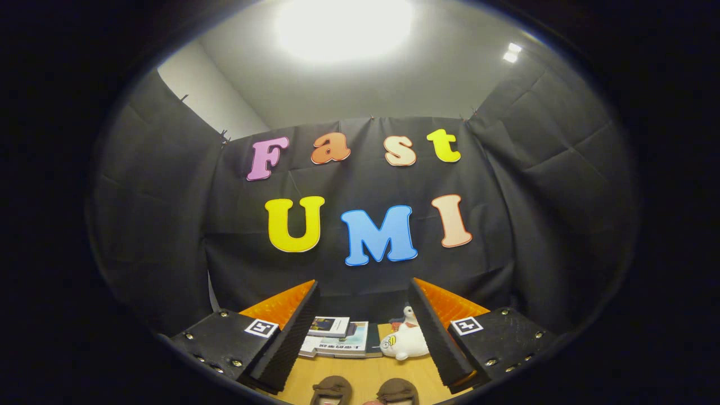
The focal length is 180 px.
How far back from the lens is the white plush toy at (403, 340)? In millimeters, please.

Looks like 411 millimeters.

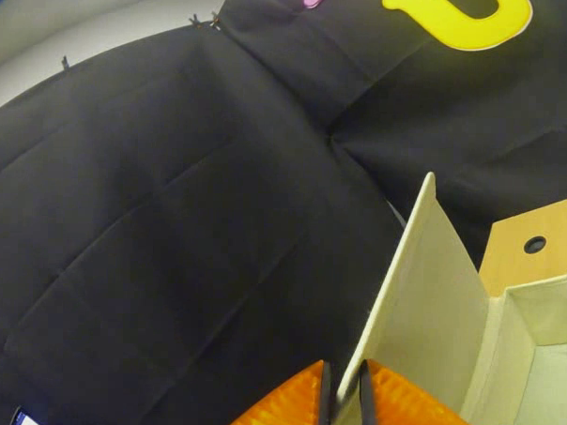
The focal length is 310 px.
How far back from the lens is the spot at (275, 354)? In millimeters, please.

Looks like 651 millimeters.

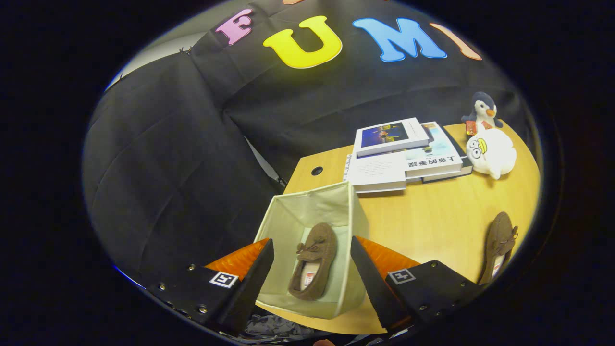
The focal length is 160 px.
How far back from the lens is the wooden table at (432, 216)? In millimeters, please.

Looks like 278 millimeters.

